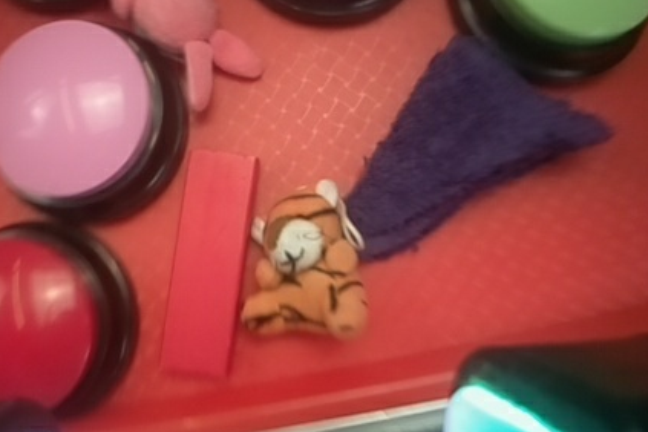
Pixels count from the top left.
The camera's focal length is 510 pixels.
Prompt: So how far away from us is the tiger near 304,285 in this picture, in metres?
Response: 0.191 m

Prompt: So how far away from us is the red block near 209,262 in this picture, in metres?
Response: 0.204 m

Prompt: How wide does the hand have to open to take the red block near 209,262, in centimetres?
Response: 2.9 cm

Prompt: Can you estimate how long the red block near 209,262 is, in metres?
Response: 0.091 m

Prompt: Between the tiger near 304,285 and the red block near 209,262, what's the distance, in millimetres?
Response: 40 mm

